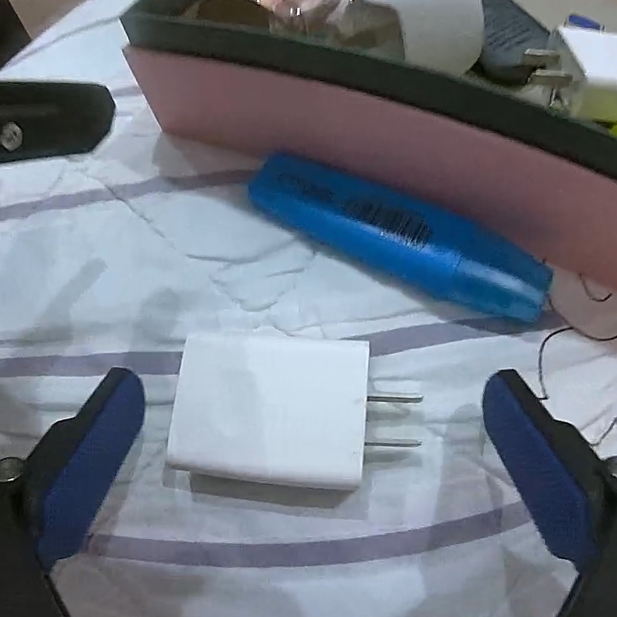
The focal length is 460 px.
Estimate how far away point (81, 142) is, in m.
0.101
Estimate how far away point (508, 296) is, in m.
0.126
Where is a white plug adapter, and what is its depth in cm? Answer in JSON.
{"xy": [271, 423], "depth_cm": 10.8}
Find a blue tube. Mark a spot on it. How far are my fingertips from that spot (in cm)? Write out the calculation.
Where the fingertips would meet: pixel (314, 378), depth ~ 12.9 cm
Blue tube: pixel (394, 237), depth ~ 13.8 cm
Forward = object depth - fingertip depth = 13.8 - 12.9 = 0.9 cm
Right of the fingertips ~ 2.4 cm
Down from the fingertips ~ -4.1 cm
Total distance = sqrt(forward**2 + right**2 + down**2) = sqrt(0.9**2 + 2.4**2 + (-4.1)**2) = 4.8 cm
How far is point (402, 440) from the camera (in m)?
0.119
